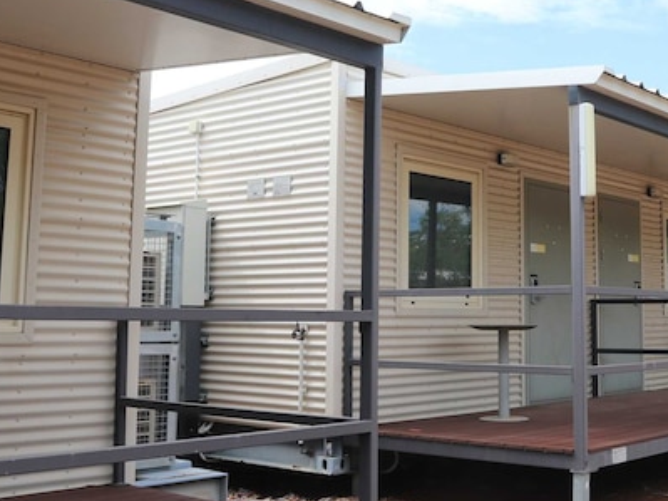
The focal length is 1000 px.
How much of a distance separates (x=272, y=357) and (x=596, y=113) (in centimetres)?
301

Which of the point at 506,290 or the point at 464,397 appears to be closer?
the point at 506,290

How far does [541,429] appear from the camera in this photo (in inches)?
268

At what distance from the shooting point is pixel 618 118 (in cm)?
638

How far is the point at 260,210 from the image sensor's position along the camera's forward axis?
7760 mm

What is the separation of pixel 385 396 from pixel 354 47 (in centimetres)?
365

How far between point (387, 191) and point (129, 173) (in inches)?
88.6

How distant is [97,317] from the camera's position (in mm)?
3515

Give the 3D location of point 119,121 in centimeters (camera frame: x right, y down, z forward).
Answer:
(-125, -76, 591)

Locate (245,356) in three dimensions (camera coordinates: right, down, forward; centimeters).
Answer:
(-66, 79, 777)

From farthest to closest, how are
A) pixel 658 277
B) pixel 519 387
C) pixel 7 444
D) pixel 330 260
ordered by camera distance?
1. pixel 658 277
2. pixel 519 387
3. pixel 330 260
4. pixel 7 444

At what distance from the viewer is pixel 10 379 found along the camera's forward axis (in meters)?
5.40

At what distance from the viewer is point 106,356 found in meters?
5.82

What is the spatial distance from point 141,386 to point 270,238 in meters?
1.41

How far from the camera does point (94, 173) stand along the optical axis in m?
5.79

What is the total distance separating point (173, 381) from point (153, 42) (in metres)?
3.02

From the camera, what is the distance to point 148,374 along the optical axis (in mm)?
7594

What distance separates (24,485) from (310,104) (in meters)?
3.33

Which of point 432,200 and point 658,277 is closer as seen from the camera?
point 432,200

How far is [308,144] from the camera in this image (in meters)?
7.38

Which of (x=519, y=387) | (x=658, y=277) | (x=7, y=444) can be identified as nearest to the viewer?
(x=7, y=444)

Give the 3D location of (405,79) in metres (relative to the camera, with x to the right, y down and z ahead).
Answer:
(0.52, -1.22, 7.04)
